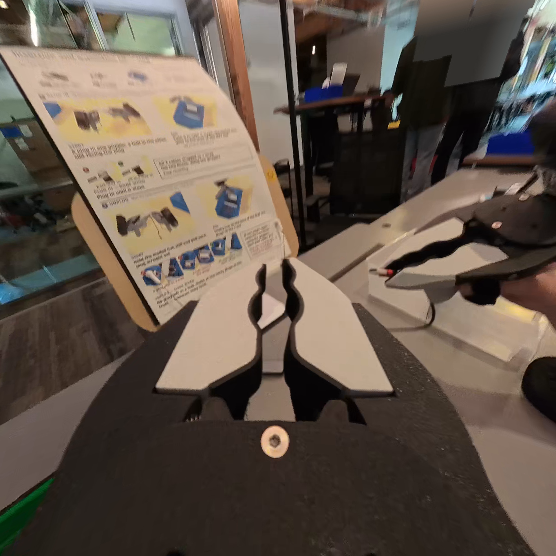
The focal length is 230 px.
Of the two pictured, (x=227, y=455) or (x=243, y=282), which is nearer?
(x=227, y=455)

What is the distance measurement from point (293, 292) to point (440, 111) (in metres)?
3.01

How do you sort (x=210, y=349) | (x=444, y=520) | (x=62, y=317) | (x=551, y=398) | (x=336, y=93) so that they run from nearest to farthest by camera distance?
(x=444, y=520), (x=210, y=349), (x=551, y=398), (x=62, y=317), (x=336, y=93)

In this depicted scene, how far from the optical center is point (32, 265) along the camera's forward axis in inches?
115.43

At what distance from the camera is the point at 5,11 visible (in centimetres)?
299.3

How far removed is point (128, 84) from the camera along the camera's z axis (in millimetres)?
360

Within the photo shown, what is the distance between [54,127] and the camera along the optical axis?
29.2 cm

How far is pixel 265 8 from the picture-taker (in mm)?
4200

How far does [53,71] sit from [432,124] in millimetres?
2932

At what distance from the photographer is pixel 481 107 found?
7.641ft

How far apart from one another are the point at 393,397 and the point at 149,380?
67 mm

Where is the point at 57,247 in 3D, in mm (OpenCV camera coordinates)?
(-3216, -450, 3401)

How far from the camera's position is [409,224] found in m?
0.96

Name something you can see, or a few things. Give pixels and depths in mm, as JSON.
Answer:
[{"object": "slanted printed instruction board", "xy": [156, 180], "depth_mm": 349}]

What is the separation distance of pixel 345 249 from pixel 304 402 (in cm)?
53.7

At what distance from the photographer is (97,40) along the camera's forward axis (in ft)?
9.18

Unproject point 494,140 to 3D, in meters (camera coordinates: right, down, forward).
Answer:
(1.387, -0.880, 1.497)

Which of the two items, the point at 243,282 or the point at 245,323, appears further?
the point at 243,282
